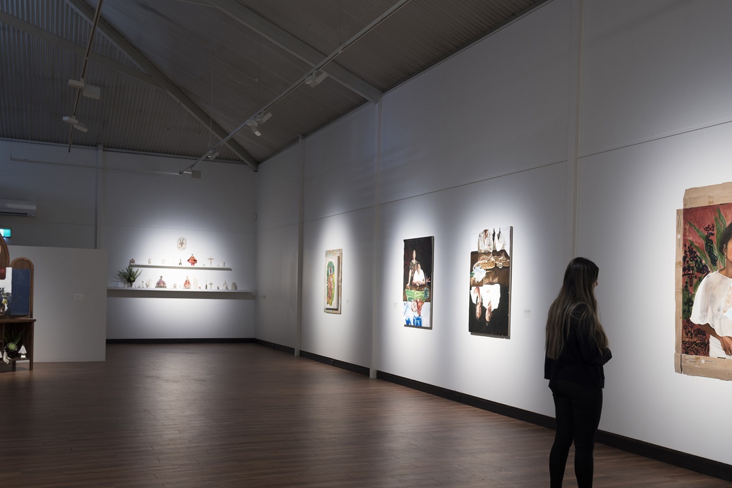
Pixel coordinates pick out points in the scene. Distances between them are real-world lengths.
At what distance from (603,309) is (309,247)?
9.89 metres

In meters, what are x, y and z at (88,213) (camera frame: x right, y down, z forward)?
(-7.53, -0.83, 19.26)

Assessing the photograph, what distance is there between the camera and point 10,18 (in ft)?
47.6

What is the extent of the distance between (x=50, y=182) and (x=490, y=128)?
1369cm

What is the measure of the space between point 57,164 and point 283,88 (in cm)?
813

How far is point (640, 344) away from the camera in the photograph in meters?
7.03

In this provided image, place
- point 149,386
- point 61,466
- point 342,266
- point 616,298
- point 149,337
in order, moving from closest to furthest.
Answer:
point 61,466 < point 616,298 < point 149,386 < point 342,266 < point 149,337

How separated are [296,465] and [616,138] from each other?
468 centimetres

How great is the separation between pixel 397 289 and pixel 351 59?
13.3ft

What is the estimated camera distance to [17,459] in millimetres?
6260

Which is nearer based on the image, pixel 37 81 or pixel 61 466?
pixel 61 466

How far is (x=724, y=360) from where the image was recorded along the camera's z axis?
6044mm

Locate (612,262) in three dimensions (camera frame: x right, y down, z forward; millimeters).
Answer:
(2622, 203, 7417)

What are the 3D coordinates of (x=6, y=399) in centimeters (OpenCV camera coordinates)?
(-494, 214, 962)

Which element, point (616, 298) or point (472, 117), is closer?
point (616, 298)

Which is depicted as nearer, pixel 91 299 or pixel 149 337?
pixel 91 299

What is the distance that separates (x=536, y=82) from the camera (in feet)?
28.8

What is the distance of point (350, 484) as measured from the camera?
5608mm

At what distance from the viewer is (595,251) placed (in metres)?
7.66

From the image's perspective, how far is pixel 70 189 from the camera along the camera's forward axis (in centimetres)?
1912

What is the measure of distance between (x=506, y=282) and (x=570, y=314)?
450 cm

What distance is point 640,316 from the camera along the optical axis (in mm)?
7022

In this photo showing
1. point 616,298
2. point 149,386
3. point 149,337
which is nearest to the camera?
point 616,298
